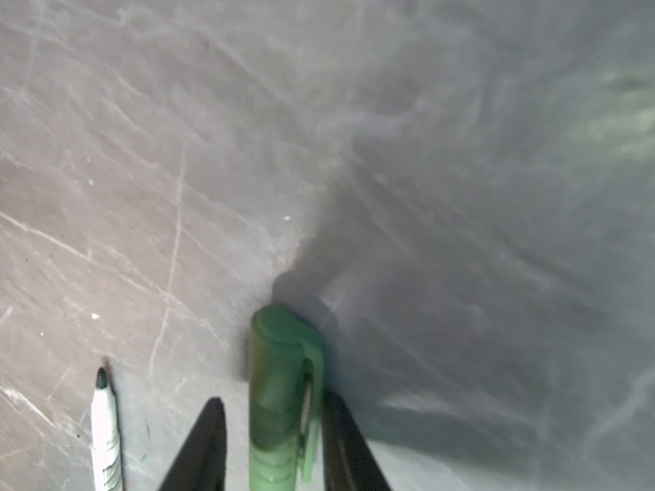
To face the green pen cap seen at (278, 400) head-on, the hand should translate 0 mm to the right and 9 mm up.
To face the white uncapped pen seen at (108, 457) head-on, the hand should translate 64 mm to the left and 58 mm down.
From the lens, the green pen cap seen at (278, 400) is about 89 mm away.
